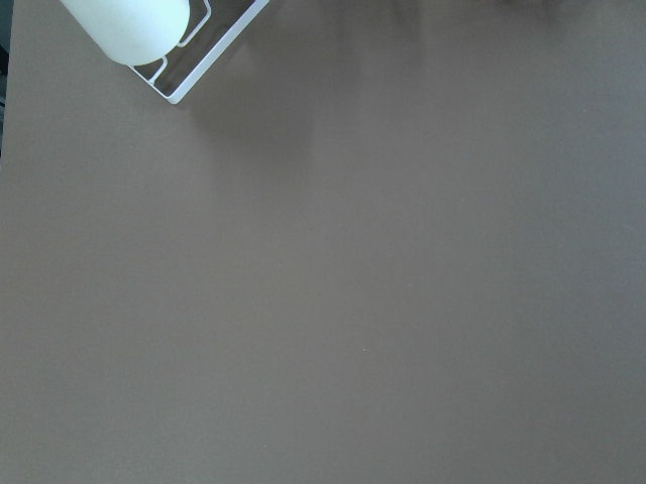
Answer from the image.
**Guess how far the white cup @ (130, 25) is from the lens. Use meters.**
0.315 m.

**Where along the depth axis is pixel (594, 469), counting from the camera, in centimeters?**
35.6 cm.

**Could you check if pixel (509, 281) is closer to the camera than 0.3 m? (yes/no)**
No.

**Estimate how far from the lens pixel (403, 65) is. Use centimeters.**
40.6 cm.

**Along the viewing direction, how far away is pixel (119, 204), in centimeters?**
42.3 cm.

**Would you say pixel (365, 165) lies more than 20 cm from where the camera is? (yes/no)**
Yes.

